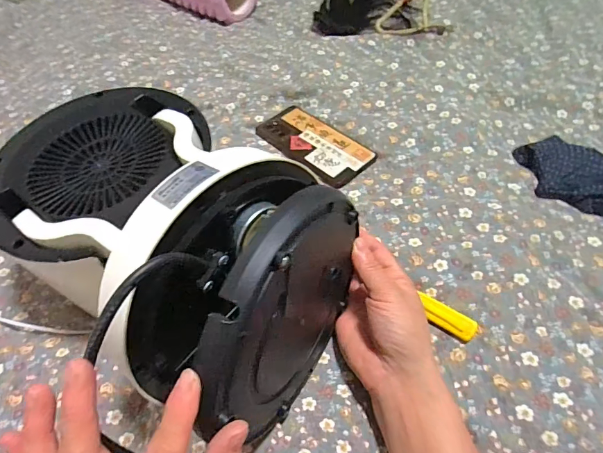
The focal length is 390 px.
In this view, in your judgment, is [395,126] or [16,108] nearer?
[395,126]

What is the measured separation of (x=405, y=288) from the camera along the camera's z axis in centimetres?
32.9

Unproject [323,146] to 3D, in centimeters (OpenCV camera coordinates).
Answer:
(2.8, -10.7, 52.3)

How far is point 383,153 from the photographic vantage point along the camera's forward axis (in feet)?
1.670

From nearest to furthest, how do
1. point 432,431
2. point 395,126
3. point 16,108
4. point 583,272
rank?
point 432,431 → point 583,272 → point 395,126 → point 16,108

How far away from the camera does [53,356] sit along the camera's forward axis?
35.4cm

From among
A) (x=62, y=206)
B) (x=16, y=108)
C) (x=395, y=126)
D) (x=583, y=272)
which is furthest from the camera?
(x=16, y=108)

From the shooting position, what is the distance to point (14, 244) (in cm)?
29.7

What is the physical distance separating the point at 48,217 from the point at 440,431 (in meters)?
0.341

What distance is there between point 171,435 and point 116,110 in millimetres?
316

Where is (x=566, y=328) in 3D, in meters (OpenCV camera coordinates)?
(0.234, 0.090, 0.353)

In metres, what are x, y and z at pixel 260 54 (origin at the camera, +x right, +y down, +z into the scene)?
(-0.069, -0.290, 0.661)

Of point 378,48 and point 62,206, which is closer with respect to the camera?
point 62,206

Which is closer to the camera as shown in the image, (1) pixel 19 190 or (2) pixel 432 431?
(2) pixel 432 431

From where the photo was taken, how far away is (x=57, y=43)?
0.737 metres

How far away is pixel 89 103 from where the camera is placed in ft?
1.282

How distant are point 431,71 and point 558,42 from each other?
0.222m

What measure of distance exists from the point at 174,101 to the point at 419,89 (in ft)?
1.133

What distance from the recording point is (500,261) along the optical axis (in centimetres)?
38.3

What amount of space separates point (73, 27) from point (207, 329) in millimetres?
837

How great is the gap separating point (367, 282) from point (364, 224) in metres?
0.114

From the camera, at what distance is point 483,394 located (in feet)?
1.080

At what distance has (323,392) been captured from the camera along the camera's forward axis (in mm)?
345
